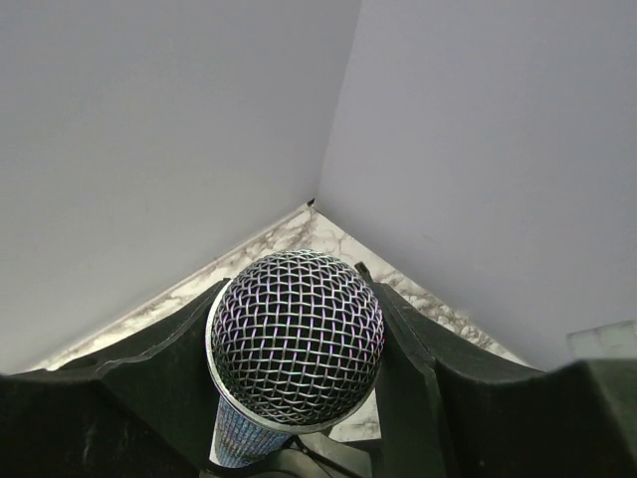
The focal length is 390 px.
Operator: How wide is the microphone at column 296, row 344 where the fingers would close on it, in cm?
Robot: approx. 4.7 centimeters
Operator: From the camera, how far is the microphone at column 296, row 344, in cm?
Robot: approx. 9.5 centimeters
